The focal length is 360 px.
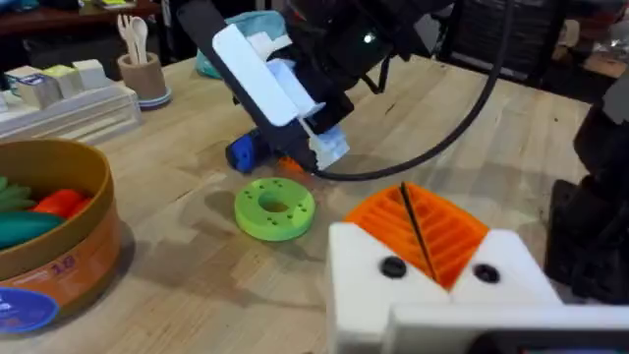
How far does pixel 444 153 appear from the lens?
549 millimetres

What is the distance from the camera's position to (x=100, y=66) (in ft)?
1.587

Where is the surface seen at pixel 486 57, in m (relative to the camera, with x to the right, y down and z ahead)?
(0.801, -0.562, 1.636)

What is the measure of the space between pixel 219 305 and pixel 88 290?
10.3 cm

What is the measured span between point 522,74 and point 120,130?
168.6 centimetres

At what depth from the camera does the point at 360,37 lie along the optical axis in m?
0.325

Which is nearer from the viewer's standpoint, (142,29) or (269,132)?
(269,132)

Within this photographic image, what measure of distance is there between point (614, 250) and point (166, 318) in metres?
0.463

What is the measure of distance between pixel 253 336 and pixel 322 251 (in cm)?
11.3

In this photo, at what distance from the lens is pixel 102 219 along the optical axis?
274mm

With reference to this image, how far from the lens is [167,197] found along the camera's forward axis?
1.352ft

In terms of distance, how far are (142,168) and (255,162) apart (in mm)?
139

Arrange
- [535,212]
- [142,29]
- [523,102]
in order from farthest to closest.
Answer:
1. [523,102]
2. [142,29]
3. [535,212]

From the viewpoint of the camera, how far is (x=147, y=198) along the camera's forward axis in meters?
0.407

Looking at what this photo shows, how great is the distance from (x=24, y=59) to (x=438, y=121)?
1376mm

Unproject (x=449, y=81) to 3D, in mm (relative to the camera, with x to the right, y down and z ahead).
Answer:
(306, -220, 794)

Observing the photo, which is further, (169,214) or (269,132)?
(169,214)

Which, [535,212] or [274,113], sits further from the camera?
[535,212]

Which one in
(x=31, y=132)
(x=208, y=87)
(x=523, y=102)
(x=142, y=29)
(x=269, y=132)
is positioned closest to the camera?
(x=269, y=132)

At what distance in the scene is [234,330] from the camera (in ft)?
0.968

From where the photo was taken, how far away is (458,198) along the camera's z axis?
466mm

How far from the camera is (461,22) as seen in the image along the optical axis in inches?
64.21

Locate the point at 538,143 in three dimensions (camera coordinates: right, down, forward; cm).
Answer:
(38.5, -6.4, 60.9)
